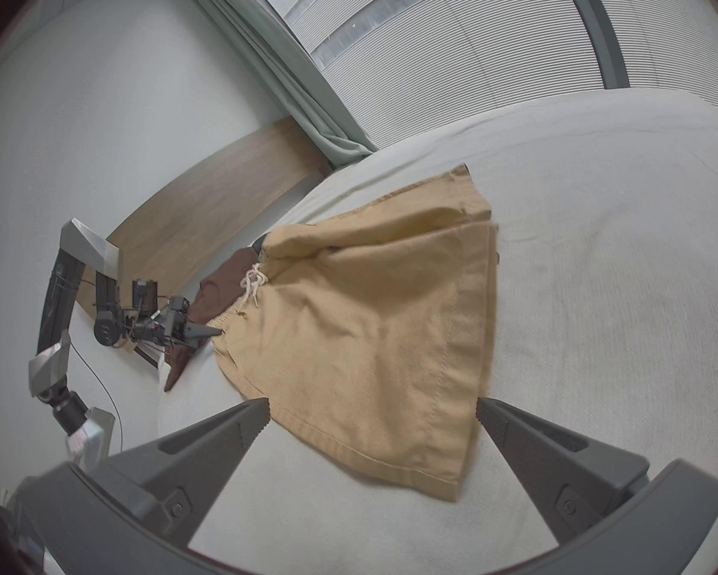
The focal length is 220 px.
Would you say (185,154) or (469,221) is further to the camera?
(185,154)

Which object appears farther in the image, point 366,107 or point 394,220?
point 366,107

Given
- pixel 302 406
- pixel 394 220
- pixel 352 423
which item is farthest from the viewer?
pixel 394 220

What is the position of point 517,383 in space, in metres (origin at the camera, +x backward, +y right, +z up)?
(-0.097, 0.086, -0.052)

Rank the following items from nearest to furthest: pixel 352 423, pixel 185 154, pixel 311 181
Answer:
pixel 352 423, pixel 185 154, pixel 311 181

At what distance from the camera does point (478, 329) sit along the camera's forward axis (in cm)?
10.4

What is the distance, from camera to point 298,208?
96.7 centimetres

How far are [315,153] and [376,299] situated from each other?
1.408 metres

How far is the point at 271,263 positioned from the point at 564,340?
46.0cm

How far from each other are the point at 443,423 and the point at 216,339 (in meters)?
0.408

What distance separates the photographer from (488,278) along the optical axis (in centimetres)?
11.0

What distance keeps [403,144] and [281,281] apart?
869 millimetres

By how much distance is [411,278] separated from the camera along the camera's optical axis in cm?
16.7

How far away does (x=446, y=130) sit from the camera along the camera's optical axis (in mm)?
705

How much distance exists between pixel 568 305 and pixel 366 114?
1.365m

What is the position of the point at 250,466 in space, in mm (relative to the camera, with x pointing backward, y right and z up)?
(-151, -98, -156)

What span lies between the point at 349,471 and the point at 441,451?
6.4 centimetres

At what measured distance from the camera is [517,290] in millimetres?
134

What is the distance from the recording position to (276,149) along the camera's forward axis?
1107 millimetres

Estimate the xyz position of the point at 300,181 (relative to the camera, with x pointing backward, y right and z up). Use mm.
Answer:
(-1219, -353, 624)

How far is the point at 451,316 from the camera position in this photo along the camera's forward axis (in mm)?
122

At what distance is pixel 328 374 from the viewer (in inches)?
7.26
